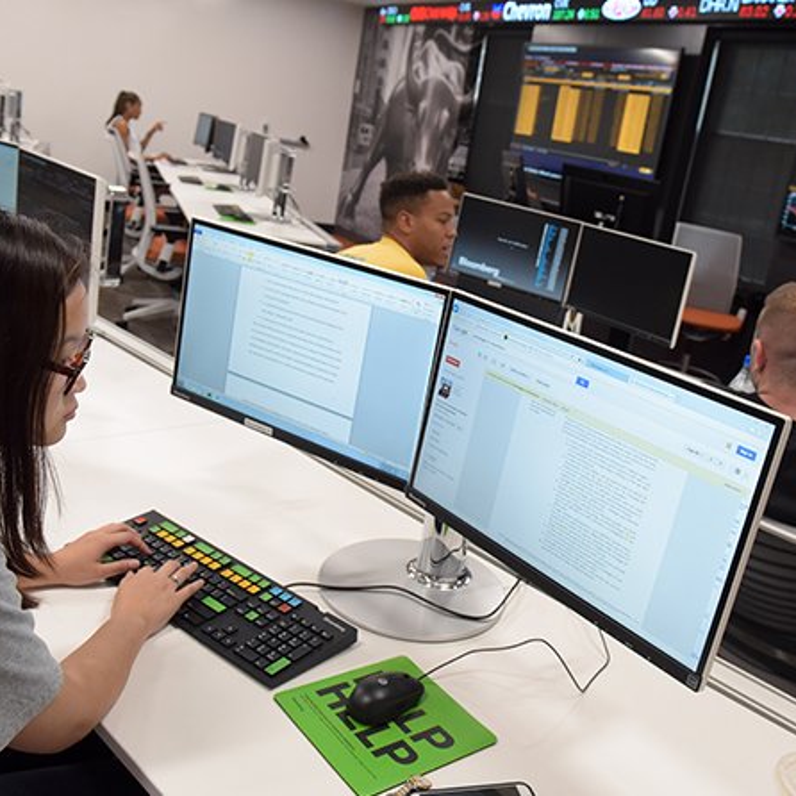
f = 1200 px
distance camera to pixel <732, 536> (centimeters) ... 149.0
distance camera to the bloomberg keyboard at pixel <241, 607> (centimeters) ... 175.9
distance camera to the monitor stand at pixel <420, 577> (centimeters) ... 194.3
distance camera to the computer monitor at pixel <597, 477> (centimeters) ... 163.6
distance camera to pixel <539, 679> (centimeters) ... 174.9
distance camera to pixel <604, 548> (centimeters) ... 163.4
